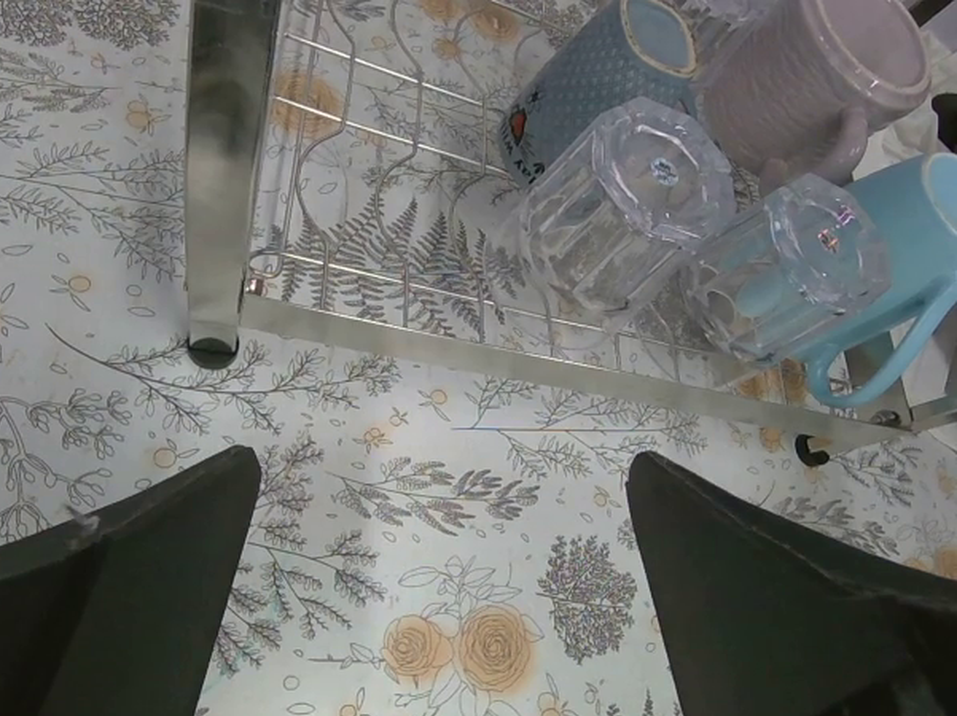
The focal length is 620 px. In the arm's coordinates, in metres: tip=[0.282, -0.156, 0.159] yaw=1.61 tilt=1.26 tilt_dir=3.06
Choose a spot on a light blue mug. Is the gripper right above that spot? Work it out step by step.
Light blue mug: at (910, 198)
Going straight down, the gripper lands at: (315, 540)
Gap right in the image: about 0.231 m
Gap up in the image: about 0.148 m
Image right, in the arm's axes = (cos(yaw), sin(yaw)) = (cos(1.61), sin(1.61)) = (-0.039, 0.999)
Image up, in the arm's axes = (-sin(yaw), cos(yaw)) = (-0.999, -0.039)
Move = gap right * image right + gap up * image up = 0.231 * (-0.039, 0.999) + 0.148 * (-0.999, -0.039) = (-0.157, 0.225) m
Target = tip + move = (0.282, -0.156) + (-0.157, 0.225) = (0.125, 0.069) m
Distance to move = sqrt((-0.157)^2 + 0.225^2) = 0.274 m
Lined up (within 0.02 m)? 0.274 >= 0.02, so no
